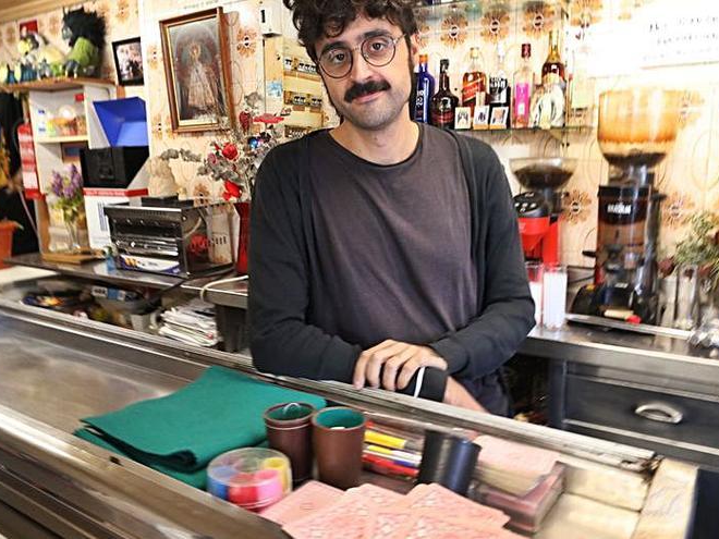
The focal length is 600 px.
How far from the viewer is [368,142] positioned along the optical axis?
139 cm

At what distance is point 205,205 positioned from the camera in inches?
113

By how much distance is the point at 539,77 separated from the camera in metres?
2.29

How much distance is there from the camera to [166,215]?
2.75m

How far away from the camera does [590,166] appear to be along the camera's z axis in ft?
7.46

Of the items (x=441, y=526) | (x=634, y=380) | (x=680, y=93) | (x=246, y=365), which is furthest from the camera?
(x=680, y=93)

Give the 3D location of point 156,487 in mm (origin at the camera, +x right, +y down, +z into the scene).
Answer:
(-249, 268, 748)

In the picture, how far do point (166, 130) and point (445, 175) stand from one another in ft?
7.83

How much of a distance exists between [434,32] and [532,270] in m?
1.16

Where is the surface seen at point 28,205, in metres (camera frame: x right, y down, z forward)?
(-2.34, -0.46, 4.34)

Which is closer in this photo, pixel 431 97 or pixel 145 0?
pixel 431 97

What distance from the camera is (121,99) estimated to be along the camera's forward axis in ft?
11.9

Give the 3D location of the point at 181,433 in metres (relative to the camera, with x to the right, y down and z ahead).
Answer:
(-0.26, 0.24, 0.89)

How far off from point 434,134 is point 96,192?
8.16 feet

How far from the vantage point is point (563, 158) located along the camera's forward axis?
2272 millimetres

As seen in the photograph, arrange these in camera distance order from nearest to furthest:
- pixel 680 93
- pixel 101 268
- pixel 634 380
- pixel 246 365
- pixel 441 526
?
pixel 441 526 → pixel 246 365 → pixel 634 380 → pixel 680 93 → pixel 101 268

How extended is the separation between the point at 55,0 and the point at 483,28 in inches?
111

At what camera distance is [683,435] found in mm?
1648

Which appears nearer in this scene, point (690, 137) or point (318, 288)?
point (318, 288)

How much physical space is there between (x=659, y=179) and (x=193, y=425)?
1.92m

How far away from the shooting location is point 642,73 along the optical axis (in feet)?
7.01

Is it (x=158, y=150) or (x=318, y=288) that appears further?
(x=158, y=150)

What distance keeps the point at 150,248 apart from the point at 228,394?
2022mm
